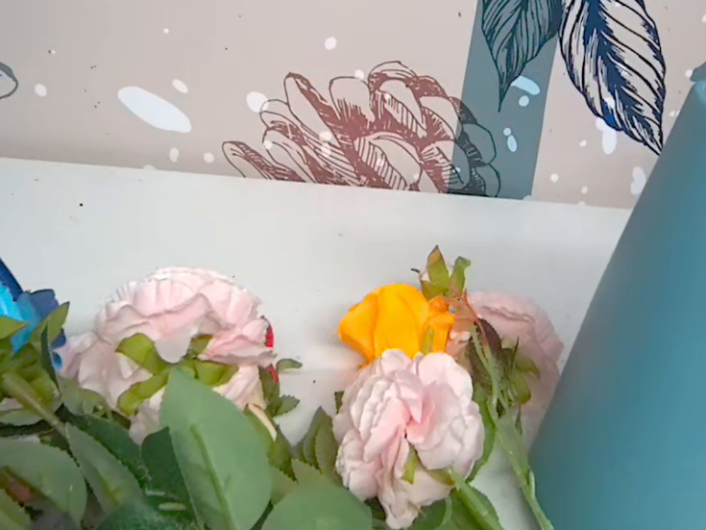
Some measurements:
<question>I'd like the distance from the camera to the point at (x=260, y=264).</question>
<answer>500 millimeters</answer>
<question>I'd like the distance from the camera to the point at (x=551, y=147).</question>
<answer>628 millimeters</answer>
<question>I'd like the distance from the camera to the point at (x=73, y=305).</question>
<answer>441 millimeters</answer>
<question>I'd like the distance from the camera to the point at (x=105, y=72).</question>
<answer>565 millimeters</answer>
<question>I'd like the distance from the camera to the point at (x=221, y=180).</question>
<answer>593 millimeters</answer>
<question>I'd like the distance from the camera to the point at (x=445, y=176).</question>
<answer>635 millimeters</answer>
